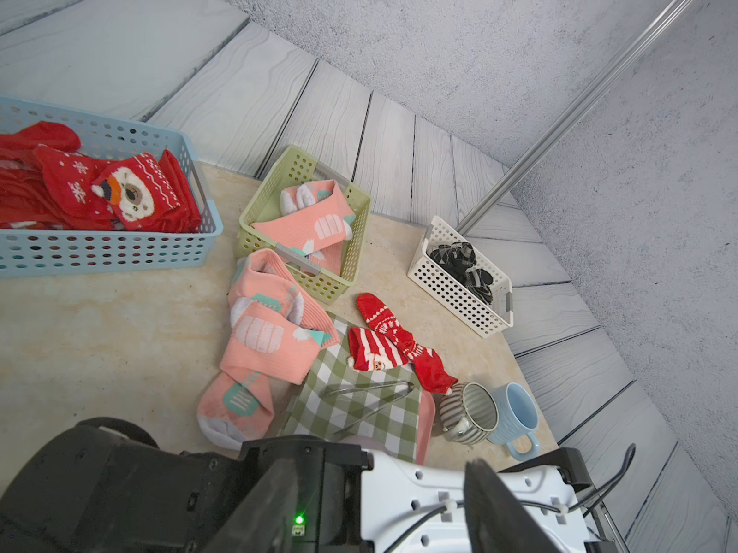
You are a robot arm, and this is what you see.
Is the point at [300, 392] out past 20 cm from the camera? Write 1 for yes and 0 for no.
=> 1
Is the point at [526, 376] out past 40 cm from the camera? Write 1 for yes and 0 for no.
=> 1
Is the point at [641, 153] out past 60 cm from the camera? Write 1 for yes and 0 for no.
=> 1
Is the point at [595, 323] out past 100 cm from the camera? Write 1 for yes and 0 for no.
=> 0
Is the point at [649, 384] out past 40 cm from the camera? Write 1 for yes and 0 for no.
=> 1
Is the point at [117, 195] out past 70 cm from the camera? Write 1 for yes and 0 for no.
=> 0
